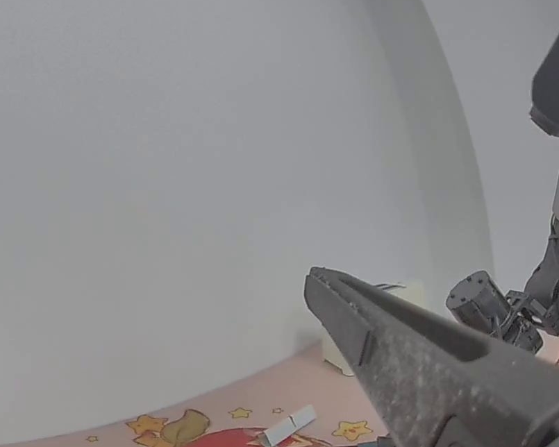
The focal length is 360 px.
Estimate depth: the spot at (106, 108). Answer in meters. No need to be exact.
0.61
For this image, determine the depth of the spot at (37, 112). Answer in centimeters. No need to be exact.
50
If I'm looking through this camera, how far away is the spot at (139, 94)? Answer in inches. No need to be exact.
26
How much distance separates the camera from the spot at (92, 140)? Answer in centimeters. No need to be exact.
59
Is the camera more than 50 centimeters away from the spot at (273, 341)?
Yes
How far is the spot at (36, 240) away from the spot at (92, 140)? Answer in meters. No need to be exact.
0.21
